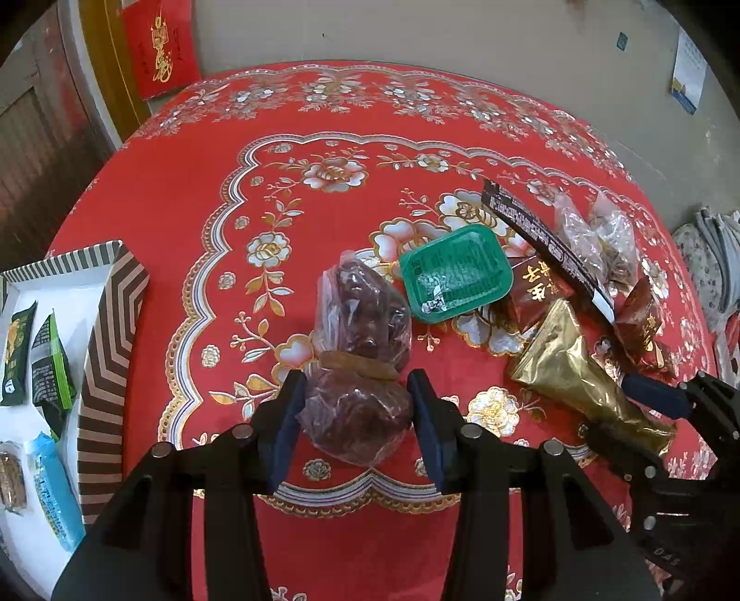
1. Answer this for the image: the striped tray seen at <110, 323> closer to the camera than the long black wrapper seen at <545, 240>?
Yes.
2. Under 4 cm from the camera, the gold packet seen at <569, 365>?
No.
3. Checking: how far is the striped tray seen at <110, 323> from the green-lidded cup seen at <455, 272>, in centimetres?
Approximately 17.8 cm.
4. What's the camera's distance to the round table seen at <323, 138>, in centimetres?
Approximately 22.5 cm.
